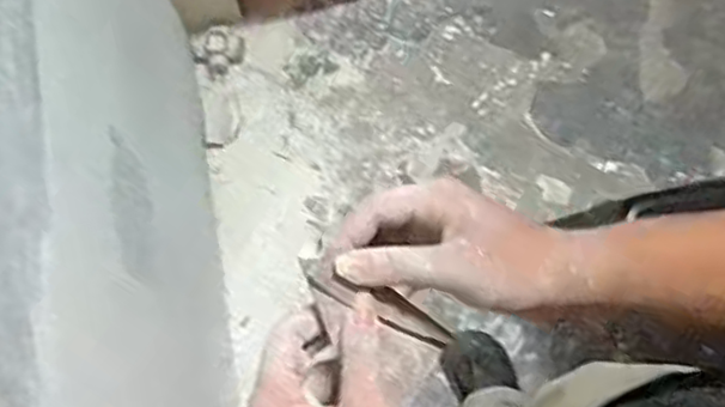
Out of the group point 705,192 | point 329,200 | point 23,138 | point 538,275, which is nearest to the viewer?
point 538,275

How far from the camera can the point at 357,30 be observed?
62.85 inches

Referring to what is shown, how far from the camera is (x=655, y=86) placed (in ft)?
5.169

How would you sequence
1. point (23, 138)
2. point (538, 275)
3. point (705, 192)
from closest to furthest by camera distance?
point (538, 275) → point (23, 138) → point (705, 192)

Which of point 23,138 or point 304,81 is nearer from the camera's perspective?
point 23,138

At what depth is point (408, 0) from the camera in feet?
5.281

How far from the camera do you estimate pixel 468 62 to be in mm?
1586

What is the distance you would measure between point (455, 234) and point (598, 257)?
3.06 inches

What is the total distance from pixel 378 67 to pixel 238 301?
552 mm

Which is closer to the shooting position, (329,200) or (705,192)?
(705,192)

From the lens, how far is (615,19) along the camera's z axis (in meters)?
1.594

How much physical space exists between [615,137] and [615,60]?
0.516 feet

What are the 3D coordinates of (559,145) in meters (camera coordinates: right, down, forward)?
(0.398, -0.117, 1.552)

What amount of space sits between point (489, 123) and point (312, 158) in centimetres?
36.5

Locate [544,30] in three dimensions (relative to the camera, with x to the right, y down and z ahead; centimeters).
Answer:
(37.8, -35.8, 159.0)

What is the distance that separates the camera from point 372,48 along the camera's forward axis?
1591 mm

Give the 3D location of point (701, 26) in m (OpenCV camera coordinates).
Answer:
(0.721, -0.375, 1.633)

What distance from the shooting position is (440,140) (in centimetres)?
155.0

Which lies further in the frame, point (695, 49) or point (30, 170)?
point (695, 49)

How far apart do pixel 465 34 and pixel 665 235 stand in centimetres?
123.3

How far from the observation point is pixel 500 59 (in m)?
1.581

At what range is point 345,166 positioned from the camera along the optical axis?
1.548m

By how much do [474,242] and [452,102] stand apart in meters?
1.179
